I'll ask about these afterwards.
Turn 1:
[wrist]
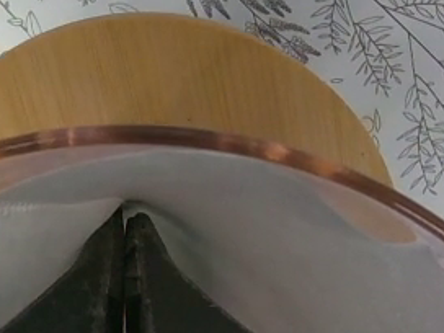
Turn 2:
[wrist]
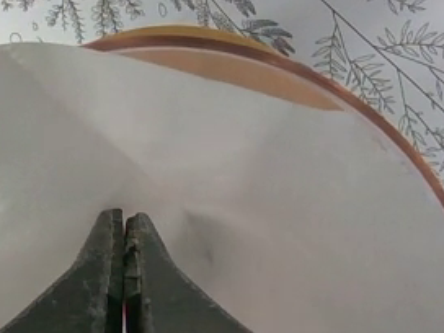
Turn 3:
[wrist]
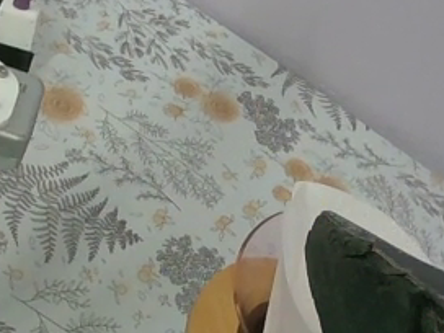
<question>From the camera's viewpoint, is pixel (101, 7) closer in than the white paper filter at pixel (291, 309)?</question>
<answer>no</answer>
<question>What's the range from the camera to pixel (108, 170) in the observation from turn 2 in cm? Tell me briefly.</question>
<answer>I'd estimate 12.9 cm.</answer>
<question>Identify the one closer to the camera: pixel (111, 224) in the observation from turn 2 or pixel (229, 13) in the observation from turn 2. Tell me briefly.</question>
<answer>Pretty sure it's pixel (111, 224) in the observation from turn 2.</answer>
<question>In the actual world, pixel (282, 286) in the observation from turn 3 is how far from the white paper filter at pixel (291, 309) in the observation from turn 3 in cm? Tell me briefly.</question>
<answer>Just about 1.1 cm.</answer>
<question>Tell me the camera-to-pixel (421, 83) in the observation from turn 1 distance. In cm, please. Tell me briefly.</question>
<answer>Depth: 28.9 cm.</answer>
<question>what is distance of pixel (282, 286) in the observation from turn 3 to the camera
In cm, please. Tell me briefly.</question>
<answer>Somewhere near 32.2 cm.</answer>
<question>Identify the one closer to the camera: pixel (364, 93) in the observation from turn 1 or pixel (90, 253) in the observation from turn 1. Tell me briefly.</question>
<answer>Pixel (90, 253) in the observation from turn 1 is in front.</answer>
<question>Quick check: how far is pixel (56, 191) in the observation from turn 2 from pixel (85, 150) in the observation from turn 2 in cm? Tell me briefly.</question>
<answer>My estimate is 1.1 cm.</answer>
